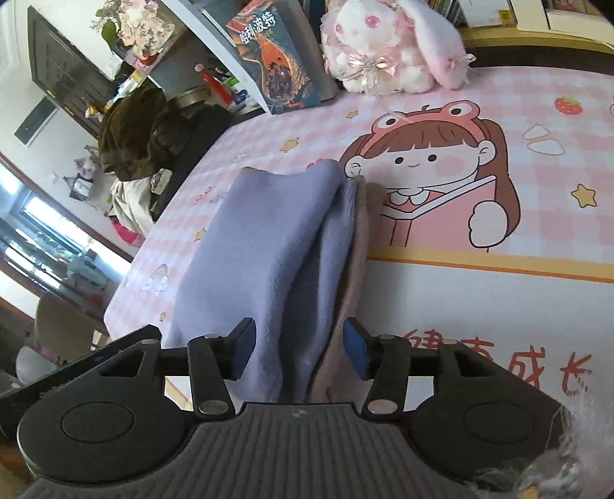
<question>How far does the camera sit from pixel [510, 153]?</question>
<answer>7.6 inches from the camera.</answer>
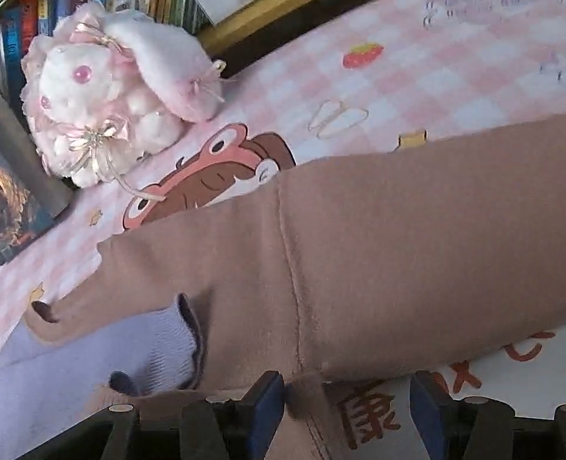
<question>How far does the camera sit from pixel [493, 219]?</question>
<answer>7.4 inches from the camera.</answer>
